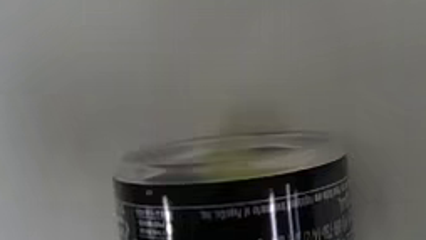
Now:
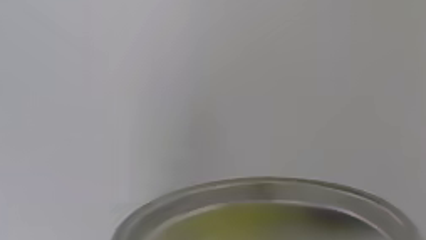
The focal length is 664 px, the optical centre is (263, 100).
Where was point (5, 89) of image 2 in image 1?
out of view
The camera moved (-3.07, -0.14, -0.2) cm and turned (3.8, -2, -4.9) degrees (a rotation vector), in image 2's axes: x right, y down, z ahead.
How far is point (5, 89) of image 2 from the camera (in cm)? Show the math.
Match in image 1: out of view, so can't triangulate
Estimated depth ~ 21.0 cm
